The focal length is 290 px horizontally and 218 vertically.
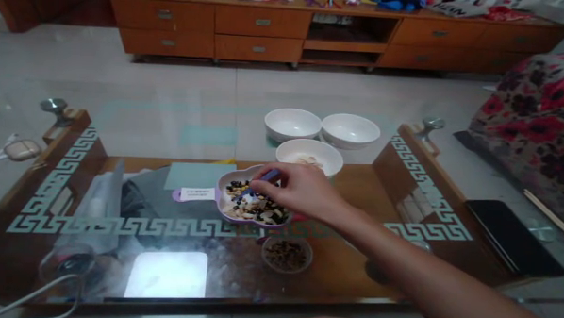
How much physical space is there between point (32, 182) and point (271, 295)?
600 mm

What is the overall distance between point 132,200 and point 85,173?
0.789ft

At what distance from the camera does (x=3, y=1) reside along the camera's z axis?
1.683 metres

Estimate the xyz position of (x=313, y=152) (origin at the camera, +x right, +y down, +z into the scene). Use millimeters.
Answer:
(58, -17, 569)

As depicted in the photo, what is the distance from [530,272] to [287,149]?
42.5cm

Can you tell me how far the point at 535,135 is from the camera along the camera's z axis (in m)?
1.129

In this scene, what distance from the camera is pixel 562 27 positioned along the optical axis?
6.309ft

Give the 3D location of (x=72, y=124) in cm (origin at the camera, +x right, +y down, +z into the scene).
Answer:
(-53.4, -11.7, 69.4)

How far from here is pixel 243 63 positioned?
177.6cm

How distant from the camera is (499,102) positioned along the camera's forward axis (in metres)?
1.334

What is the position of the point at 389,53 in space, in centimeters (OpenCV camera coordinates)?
(67.5, -89.5, 187.6)

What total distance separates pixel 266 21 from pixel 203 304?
5.375 ft

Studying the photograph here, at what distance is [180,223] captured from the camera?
45.0cm

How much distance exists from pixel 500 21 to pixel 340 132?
1.898 meters

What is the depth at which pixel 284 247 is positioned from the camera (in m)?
0.770

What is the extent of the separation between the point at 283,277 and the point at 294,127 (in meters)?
0.448

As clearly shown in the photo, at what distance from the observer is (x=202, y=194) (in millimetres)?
441

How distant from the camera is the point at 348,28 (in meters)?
2.060
